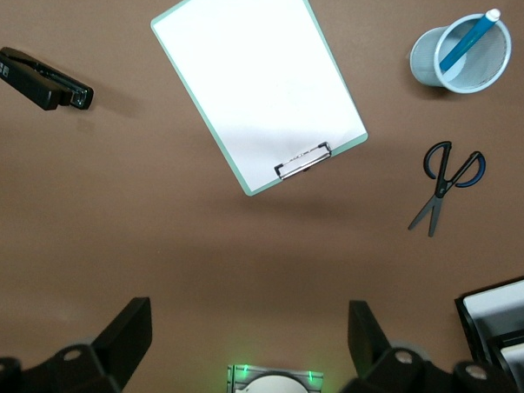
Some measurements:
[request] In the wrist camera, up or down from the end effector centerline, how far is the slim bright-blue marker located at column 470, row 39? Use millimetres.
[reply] 208 up
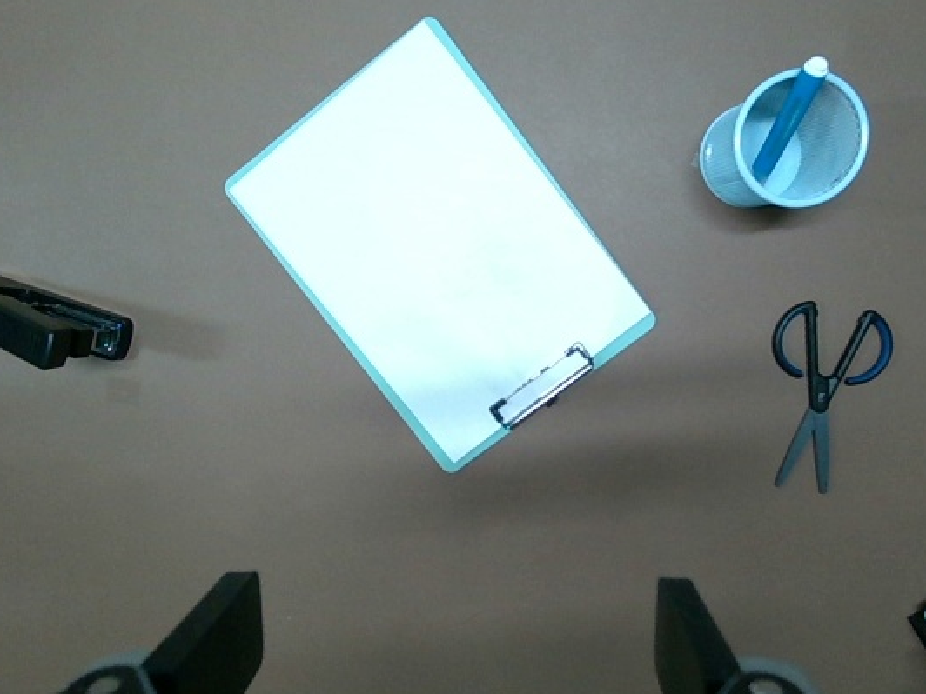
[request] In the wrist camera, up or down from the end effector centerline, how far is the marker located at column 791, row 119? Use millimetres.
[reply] 181 up
